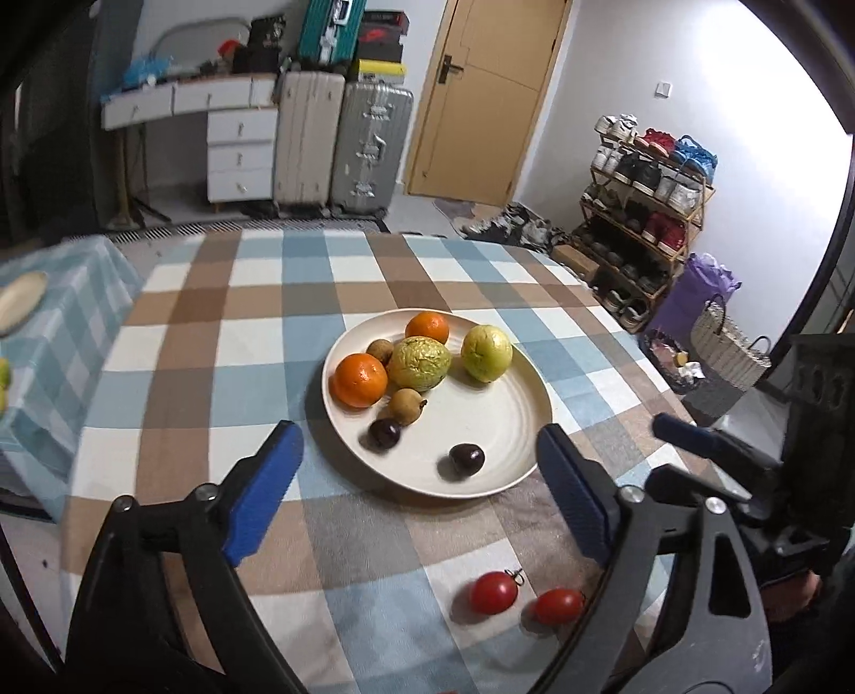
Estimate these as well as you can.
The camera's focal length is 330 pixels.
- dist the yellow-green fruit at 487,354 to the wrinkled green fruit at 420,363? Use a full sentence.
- The actual distance between the yellow-green fruit at 487,354 and the wrinkled green fruit at 420,363 is close to 0.065 meters.
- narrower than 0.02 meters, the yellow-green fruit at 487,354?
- Nope.
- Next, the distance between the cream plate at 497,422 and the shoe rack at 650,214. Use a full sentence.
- The Euclidean distance from the cream plate at 497,422 to the shoe rack at 650,214 measures 1.657 meters.
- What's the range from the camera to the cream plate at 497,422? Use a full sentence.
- Seen from the camera, the cream plate at 497,422 lies at a depth of 0.275 meters.
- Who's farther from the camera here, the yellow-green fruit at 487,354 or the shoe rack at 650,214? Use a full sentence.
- Comparing how far the yellow-green fruit at 487,354 and the shoe rack at 650,214 are from the camera, the farther is the shoe rack.
